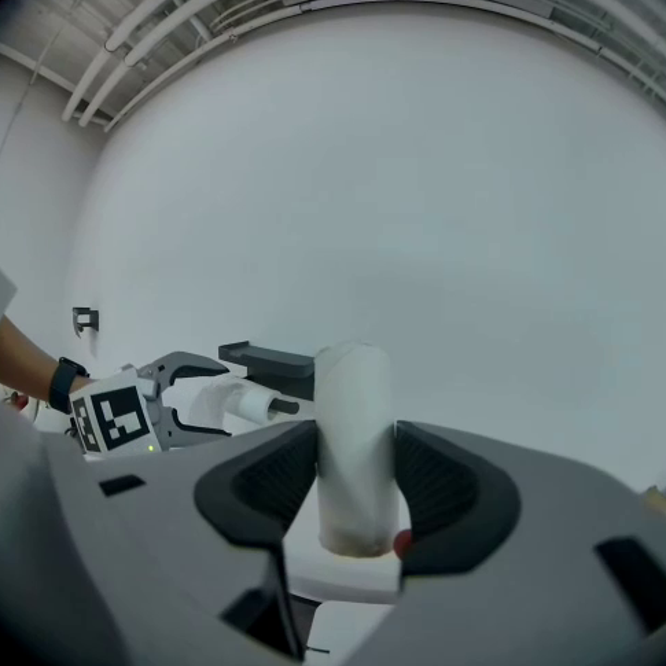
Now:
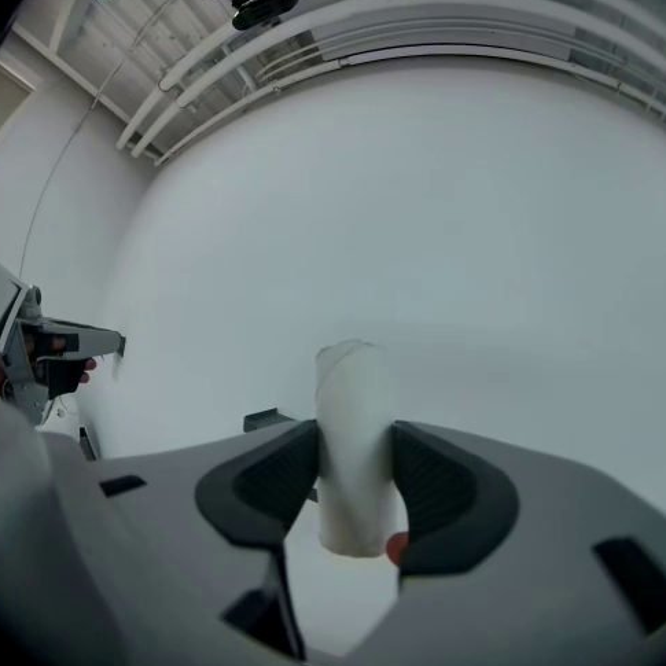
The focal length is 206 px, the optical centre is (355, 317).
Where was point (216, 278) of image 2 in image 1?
[180, 230]
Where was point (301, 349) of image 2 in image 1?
[266, 283]
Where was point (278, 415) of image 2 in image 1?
[251, 346]
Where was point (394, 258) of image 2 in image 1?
[347, 193]
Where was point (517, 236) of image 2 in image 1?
[462, 172]
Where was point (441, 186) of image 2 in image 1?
[393, 126]
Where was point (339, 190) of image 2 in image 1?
[296, 133]
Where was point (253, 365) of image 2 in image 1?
[224, 305]
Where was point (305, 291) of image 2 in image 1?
[266, 230]
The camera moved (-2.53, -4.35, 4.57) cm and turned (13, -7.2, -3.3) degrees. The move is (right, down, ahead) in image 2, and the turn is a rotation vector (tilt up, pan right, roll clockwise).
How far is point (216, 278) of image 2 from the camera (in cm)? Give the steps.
Match in image 1: (180, 230)
Lens distortion: too large to triangulate
Depth ≈ 48.8 cm
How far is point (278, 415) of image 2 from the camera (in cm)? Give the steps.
Match in image 1: (251, 346)
Lens distortion: too large to triangulate
Depth ≈ 33.9 cm
